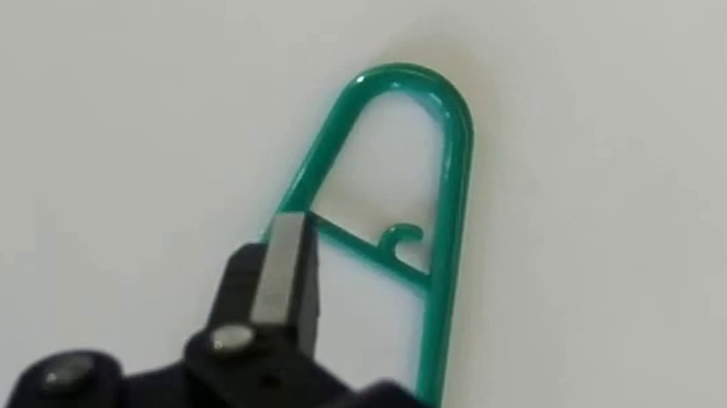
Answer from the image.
**At what distance from the camera does pixel [12, 257] appear (m)? Answer in a sentence.**
Pixel [12, 257] sits about 0.324 m away.

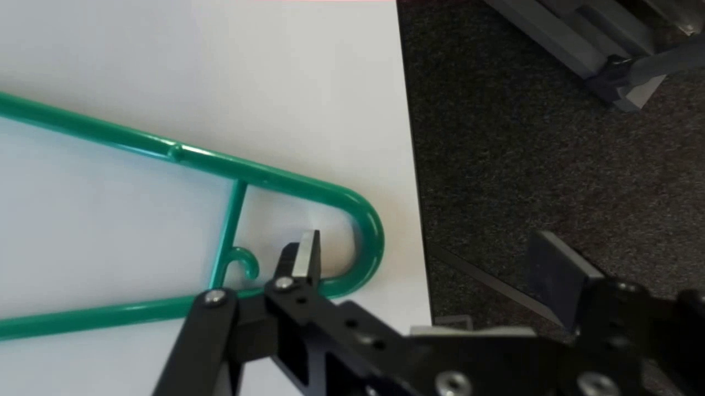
**At what distance from the camera does pixel [380, 379] appear (m)? Answer in a sentence.**
Pixel [380, 379] sits about 0.075 m away.

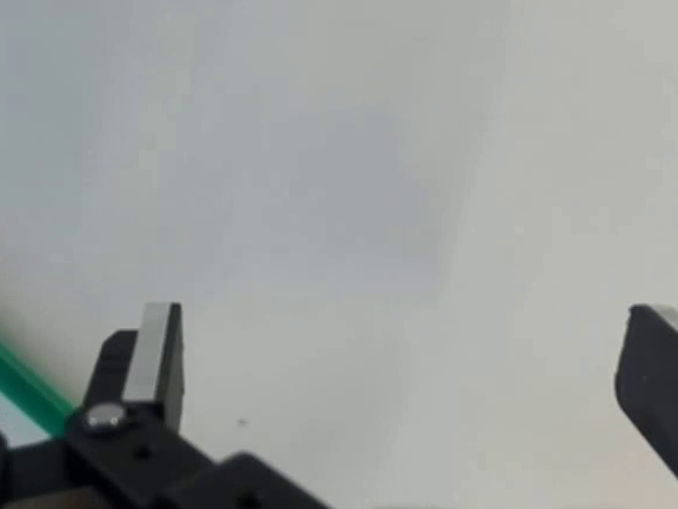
**At what distance from the camera does pixel [590, 65] appear (m)? Answer in a sentence.**
Pixel [590, 65] sits about 0.200 m away.

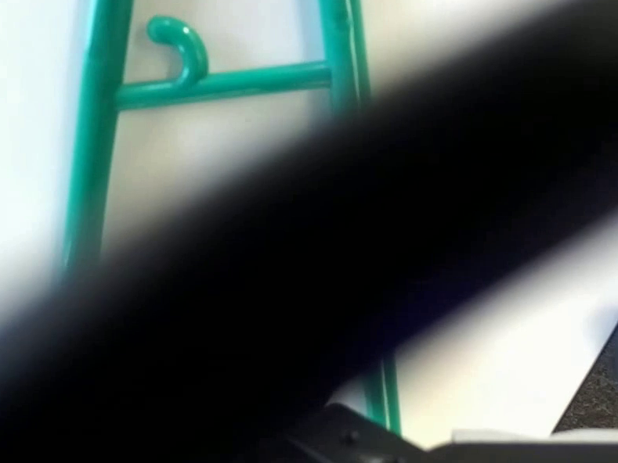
**At what distance from the camera does the crossbar at pixel [253, 82] appear (m)? Answer in a sentence.**
The crossbar at pixel [253, 82] sits about 0.125 m away.

